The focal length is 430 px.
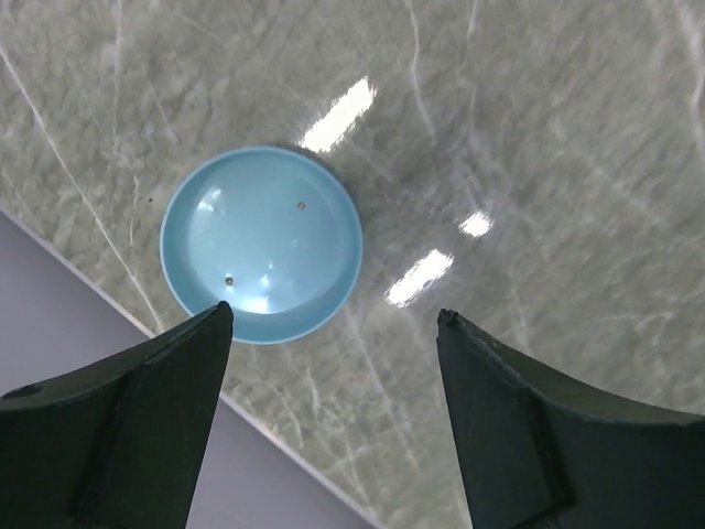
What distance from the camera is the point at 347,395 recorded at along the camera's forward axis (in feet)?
1.009

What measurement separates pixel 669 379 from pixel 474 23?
263 mm

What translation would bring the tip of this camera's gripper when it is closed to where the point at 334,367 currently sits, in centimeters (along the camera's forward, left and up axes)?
(15.2, 0.6, -5.2)

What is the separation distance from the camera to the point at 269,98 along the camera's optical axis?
0.251 meters

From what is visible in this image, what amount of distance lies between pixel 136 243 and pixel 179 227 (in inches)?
1.88

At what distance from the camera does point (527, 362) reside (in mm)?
97

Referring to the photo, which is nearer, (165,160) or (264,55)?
(264,55)

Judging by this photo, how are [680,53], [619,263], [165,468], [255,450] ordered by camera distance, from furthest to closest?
[255,450]
[619,263]
[680,53]
[165,468]

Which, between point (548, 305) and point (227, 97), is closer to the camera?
point (227, 97)

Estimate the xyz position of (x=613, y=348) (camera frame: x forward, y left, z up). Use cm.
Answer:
(28.6, -17.5, -5.5)

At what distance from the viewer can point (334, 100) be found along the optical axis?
0.820ft

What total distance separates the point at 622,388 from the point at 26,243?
1.369 ft

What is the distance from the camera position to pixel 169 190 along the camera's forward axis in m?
0.272

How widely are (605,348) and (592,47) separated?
0.612 feet

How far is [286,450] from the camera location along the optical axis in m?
0.325

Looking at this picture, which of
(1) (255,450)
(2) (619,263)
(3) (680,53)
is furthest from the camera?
(1) (255,450)

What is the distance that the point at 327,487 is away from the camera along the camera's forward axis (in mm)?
334

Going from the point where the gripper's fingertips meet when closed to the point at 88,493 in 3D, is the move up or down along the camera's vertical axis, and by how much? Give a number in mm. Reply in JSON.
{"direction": "down", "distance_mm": 20}

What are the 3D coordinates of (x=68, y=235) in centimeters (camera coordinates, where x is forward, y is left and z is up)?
(28.3, 18.7, 2.1)

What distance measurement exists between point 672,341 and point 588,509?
0.936ft

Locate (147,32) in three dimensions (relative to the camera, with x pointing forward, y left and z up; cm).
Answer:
(24.4, 11.7, 13.4)

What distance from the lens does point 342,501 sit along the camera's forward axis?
1.116 ft

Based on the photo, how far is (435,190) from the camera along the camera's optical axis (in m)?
0.262

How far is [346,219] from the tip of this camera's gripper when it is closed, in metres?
0.120

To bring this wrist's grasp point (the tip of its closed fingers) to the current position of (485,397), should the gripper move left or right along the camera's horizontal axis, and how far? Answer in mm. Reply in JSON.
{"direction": "right", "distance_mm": 37}

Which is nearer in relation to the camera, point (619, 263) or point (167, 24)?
point (167, 24)

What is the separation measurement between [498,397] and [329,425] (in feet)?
0.814
